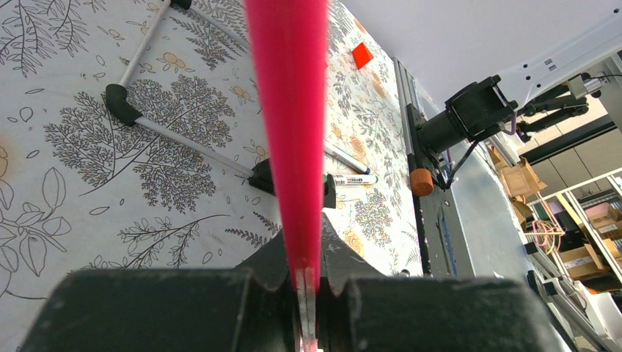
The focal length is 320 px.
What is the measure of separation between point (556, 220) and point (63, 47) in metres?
4.868

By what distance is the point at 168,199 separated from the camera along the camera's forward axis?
7.08 inches

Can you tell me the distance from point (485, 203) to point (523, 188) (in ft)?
10.361

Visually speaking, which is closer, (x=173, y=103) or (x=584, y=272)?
(x=173, y=103)

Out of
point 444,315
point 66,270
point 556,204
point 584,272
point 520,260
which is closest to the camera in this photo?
point 444,315

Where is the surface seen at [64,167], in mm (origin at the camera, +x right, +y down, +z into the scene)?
(-119, -6, 150)

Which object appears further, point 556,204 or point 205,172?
point 556,204

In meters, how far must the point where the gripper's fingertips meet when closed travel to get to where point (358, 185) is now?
0.201

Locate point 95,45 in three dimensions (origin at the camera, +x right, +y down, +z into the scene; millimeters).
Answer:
(-135, -84, 194)

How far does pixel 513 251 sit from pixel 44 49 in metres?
0.811

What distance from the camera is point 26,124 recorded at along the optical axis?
0.481 ft

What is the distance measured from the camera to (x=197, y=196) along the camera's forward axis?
0.639 ft

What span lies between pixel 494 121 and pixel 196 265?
0.483 meters

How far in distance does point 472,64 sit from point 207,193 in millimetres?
814

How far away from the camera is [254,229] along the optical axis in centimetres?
21.4

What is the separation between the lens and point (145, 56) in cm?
21.9

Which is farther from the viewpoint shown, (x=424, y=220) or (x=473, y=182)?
(x=473, y=182)

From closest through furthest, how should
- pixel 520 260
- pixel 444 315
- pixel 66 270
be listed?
pixel 444 315
pixel 66 270
pixel 520 260

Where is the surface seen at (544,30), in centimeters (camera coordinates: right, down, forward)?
(53.6, -34.4, 72.0)

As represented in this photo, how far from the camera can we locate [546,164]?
4.358m

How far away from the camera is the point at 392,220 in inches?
14.23

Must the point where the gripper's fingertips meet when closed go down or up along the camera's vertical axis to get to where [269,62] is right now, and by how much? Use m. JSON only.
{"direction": "up", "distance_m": 0.034}

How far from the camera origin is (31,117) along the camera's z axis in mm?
150

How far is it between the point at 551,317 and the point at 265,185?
710 mm

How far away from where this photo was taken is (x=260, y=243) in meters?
0.213

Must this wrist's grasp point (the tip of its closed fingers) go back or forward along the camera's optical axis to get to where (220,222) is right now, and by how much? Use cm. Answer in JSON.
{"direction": "forward", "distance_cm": 4.8}

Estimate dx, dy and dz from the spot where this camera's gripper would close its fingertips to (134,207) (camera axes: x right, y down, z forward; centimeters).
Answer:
(-9.1, -0.4, 1.5)
